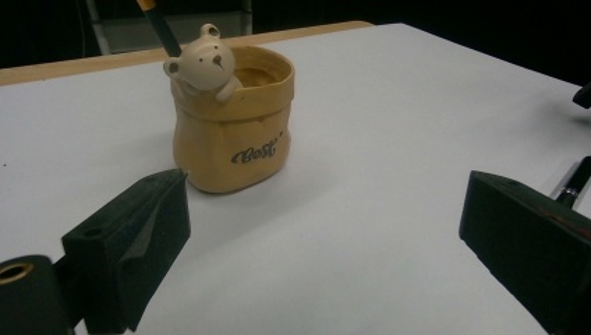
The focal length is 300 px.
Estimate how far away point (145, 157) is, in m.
0.23
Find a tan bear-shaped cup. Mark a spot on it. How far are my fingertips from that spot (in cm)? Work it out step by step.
Where the fingertips would meet: pixel (321, 187), depth ≈ 11.4 cm
Tan bear-shaped cup: pixel (230, 81), depth ≈ 16.3 cm
Ahead = object depth − fingertip depth = 16.3 − 11.4 = 4.9 cm
Right of the fingertips ≈ -4.5 cm
Down from the fingertips ≈ -5.4 cm
Total distance = √(ahead² + right² + down²) = √(4.9² + (-4.5)² + (-5.4)²) = 8.6 cm
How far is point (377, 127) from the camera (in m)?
0.30
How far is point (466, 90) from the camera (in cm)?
39.2
